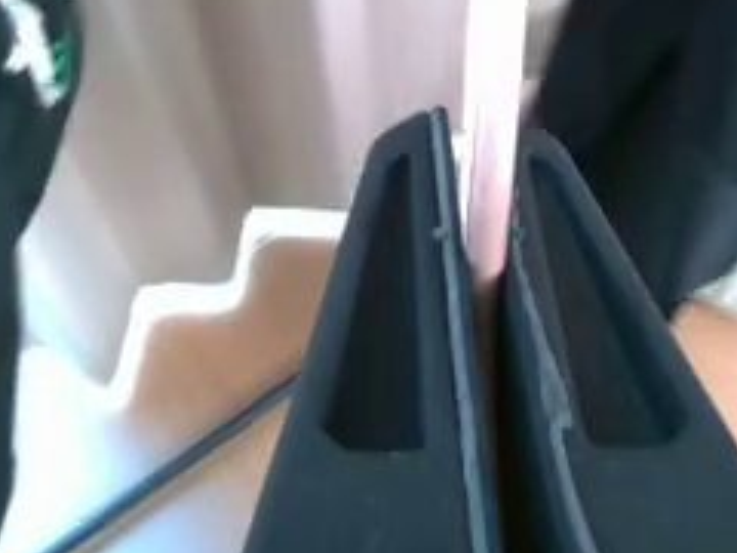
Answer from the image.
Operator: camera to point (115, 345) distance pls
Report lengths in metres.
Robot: 1.266 m or so.
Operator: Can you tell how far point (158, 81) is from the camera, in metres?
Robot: The camera is 1.014 m from point (158, 81).
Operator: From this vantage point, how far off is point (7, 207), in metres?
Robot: Around 0.522 m.
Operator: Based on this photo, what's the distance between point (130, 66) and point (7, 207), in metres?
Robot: Around 0.473 m.
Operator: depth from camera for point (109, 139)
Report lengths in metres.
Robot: The depth is 1.000 m.
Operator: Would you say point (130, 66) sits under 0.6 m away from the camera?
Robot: No.
